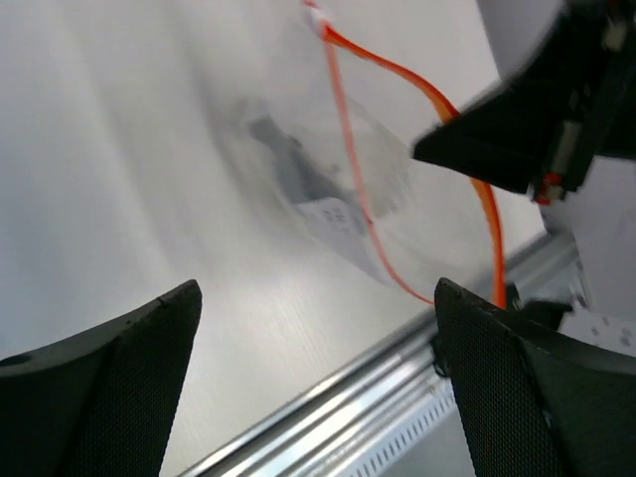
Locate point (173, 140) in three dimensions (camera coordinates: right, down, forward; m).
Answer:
(-0.156, -0.102, 0.411)

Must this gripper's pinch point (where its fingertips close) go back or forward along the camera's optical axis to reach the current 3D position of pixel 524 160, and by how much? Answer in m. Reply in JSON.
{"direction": "forward", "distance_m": 0.073}

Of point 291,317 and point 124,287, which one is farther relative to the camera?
point 291,317

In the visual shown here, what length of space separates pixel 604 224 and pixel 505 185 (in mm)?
601

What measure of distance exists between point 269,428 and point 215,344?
4.76 inches

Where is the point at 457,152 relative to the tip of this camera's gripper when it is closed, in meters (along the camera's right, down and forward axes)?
(0.090, -0.071, 0.096)

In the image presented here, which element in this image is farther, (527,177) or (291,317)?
(291,317)

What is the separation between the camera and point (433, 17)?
1.998 feet

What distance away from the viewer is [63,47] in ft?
1.216

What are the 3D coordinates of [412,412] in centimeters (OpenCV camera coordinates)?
(13.1, 24.9, 53.9)

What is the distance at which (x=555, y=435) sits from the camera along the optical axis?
0.074 meters

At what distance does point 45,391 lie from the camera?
0.216 ft

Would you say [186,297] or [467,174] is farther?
[467,174]

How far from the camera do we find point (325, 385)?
479 millimetres

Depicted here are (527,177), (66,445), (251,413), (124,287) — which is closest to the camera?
(66,445)

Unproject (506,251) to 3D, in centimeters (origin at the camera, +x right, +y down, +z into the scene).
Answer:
(32.1, 2.7, 66.1)

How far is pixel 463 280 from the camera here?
23.98 inches

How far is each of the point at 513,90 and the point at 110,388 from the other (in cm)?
22.5

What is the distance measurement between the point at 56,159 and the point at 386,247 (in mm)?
392

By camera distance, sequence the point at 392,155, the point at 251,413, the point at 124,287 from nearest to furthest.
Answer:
1. the point at 124,287
2. the point at 251,413
3. the point at 392,155

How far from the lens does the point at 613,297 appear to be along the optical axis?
728 mm

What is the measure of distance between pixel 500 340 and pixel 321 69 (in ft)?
1.548

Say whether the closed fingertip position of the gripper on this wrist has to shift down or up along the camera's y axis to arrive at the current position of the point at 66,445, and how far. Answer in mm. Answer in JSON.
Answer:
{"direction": "down", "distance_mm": 22}

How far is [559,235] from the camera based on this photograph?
2.402 ft

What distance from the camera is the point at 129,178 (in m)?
0.388

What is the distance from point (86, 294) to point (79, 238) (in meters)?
0.053

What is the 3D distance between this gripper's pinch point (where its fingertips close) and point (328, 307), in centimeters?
34.6
